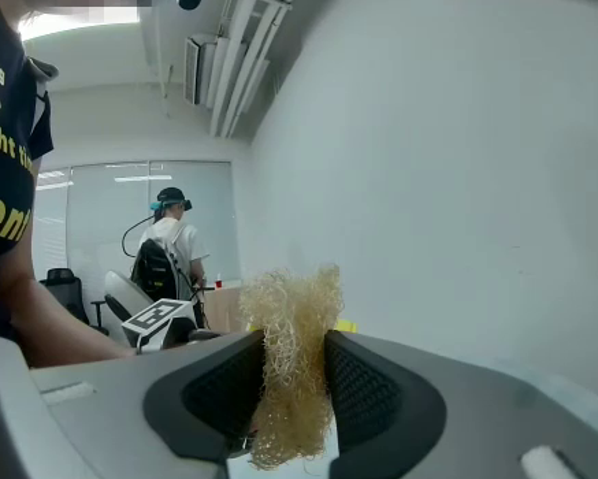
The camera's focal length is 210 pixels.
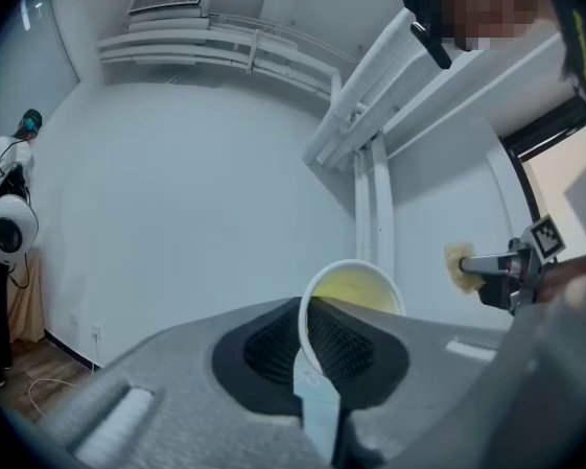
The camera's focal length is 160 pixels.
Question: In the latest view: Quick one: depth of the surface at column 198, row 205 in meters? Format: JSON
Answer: {"value_m": 0.97}

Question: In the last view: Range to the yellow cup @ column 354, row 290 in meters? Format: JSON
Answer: {"value_m": 0.12}

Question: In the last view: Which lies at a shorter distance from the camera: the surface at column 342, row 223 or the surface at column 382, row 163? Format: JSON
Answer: {"value": "surface at column 382, row 163"}

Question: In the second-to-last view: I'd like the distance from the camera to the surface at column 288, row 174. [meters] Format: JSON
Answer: {"value_m": 1.77}

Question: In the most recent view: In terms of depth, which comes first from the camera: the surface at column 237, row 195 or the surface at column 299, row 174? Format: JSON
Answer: {"value": "surface at column 237, row 195"}

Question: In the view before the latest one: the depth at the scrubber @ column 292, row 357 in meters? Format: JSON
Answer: {"value_m": 0.10}

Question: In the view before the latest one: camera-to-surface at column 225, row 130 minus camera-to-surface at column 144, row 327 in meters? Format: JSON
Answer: {"value_m": 2.41}

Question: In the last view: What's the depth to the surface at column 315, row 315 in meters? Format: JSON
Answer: {"value_m": 0.10}

